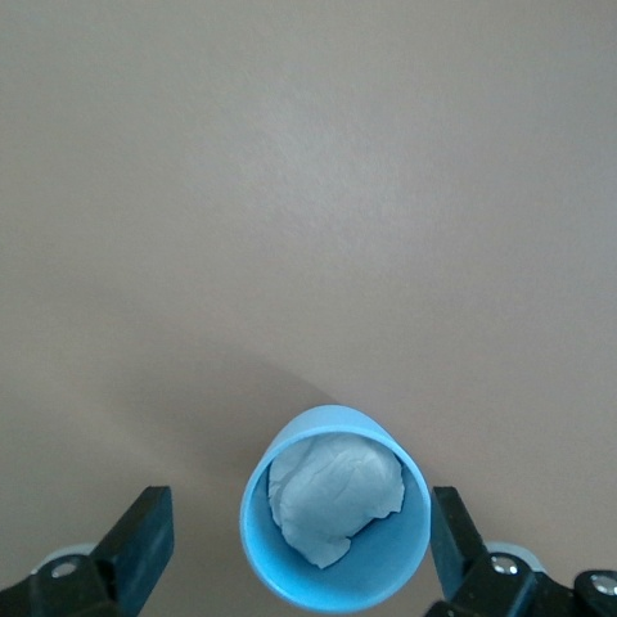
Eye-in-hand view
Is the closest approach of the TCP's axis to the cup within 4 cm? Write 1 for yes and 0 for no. 0
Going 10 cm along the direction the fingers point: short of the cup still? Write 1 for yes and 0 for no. 0
